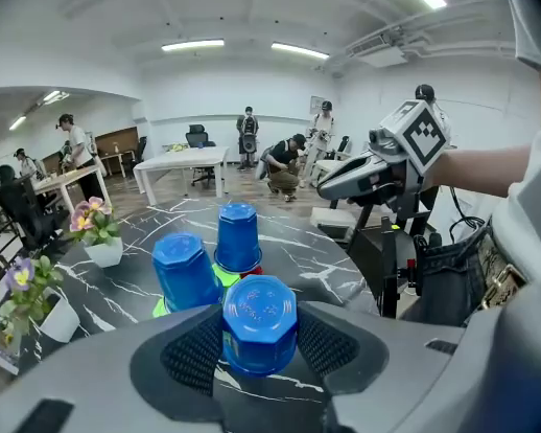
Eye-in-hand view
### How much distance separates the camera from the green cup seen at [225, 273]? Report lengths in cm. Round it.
20

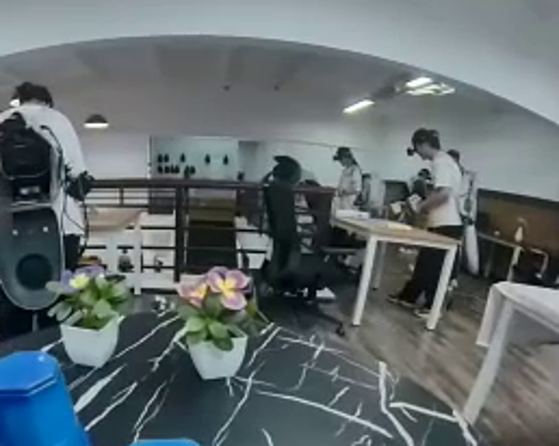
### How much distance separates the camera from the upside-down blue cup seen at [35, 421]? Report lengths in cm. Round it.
13

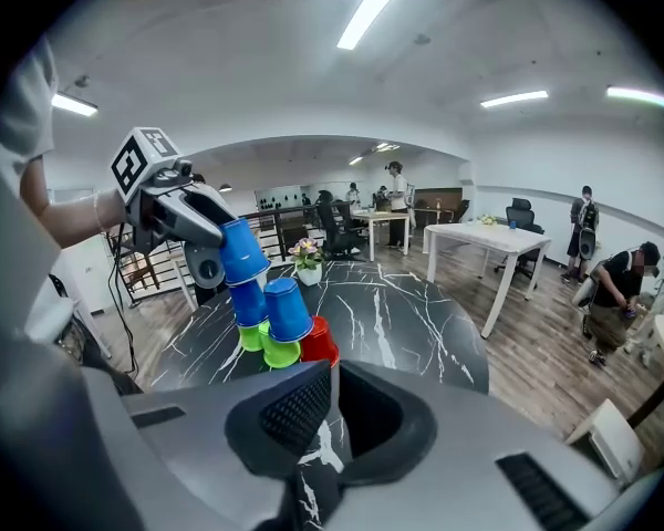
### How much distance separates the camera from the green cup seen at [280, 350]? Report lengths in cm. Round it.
26

